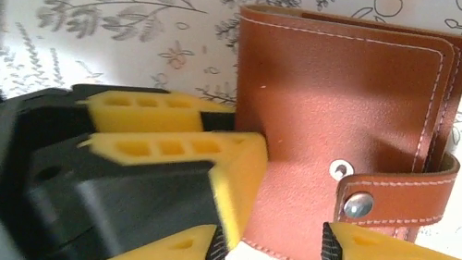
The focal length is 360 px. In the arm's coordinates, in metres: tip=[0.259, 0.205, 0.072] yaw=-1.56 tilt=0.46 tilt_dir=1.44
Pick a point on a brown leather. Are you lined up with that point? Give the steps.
Brown leather: pixel (359, 92)
Where the gripper would land: (324, 160)
Gap right in the image: about 0.010 m
Gap up in the image: about 0.028 m
Image right, in the arm's axes = (cos(yaw), sin(yaw)) = (cos(-1.56), sin(-1.56)) = (0.011, -1.000)
Image up, in the arm's axes = (-sin(yaw), cos(yaw)) = (1.000, 0.011)
Move = gap right * image right + gap up * image up = 0.010 * (0.011, -1.000) + 0.028 * (1.000, 0.011) = (0.028, -0.010) m
New position = tip + move = (0.259, 0.205) + (0.028, -0.010) = (0.287, 0.195) m
Distance to move = sqrt(0.028^2 + (-0.010)^2) = 0.030 m
Lined up (within 0.02 m)? 0.030 >= 0.02, so no
